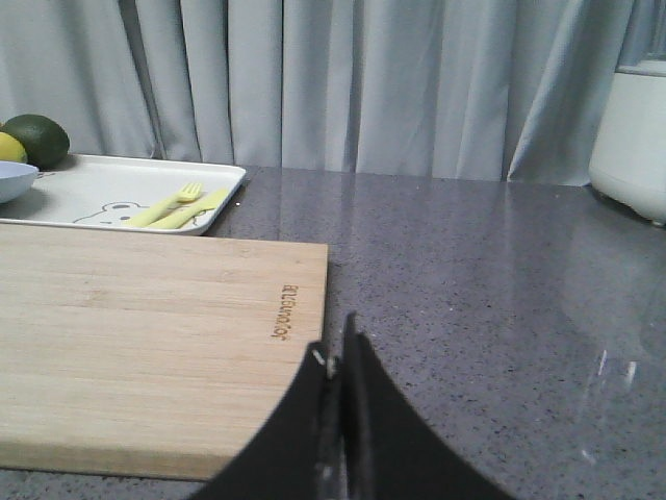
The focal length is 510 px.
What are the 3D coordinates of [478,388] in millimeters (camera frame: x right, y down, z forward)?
(83, 84, 288)

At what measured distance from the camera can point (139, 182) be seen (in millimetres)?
631

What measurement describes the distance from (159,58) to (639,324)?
657 millimetres

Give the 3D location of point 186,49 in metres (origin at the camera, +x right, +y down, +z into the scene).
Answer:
(-0.202, -0.265, 0.727)

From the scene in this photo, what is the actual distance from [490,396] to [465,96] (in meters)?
0.531

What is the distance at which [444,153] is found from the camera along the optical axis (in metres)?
0.762

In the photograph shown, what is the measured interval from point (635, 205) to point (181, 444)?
580 mm

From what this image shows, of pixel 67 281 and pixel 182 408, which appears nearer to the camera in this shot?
pixel 182 408

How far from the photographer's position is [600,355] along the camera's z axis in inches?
12.89

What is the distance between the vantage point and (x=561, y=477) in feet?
0.754

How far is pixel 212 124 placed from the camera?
2.488 feet

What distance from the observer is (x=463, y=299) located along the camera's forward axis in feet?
1.287

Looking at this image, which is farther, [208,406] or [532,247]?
[532,247]

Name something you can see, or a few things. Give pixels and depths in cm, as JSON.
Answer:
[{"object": "white appliance", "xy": [631, 136], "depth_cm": 58.8}]

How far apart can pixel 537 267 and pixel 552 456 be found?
0.250 meters

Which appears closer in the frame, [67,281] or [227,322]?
[227,322]

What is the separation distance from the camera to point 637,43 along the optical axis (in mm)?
663

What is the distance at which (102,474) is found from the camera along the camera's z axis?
0.216 metres
